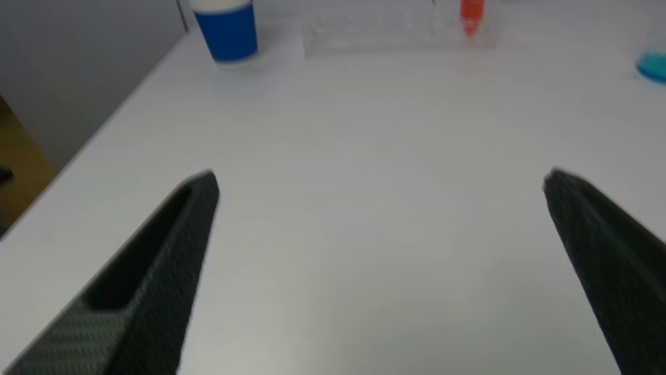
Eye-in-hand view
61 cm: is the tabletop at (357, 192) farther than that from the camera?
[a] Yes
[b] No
[b]
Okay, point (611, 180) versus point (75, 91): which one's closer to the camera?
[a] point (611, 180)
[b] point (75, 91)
[a]
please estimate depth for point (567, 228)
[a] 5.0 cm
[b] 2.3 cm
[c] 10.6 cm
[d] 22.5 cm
[c]
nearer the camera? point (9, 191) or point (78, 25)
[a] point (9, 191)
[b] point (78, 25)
[b]
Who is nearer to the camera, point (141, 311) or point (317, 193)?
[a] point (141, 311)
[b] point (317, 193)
[a]
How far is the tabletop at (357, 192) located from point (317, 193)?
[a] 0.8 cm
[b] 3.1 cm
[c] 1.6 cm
[b]
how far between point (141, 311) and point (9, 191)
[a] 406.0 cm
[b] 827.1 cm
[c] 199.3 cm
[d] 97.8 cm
[c]
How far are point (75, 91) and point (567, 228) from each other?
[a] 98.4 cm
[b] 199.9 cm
[a]
